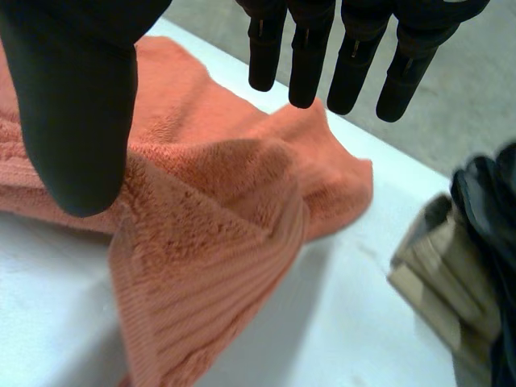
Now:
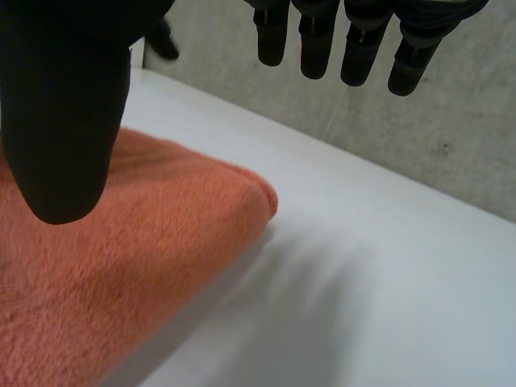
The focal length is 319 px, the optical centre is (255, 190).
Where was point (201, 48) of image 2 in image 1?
out of view
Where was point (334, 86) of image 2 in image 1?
out of view
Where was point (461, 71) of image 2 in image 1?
out of view
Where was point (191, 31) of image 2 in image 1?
out of view
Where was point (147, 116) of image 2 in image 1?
out of view
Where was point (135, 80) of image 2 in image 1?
out of view
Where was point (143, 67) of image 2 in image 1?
out of view
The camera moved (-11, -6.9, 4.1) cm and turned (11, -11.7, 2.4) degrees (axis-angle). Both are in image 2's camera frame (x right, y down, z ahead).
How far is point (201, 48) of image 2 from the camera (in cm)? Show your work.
Match in image 1: out of view, so can't triangulate
Estimated depth ≈ 78.3 cm
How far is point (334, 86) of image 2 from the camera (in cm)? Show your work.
Match in image 1: out of view, so can't triangulate
Estimated depth ≈ 62.7 cm
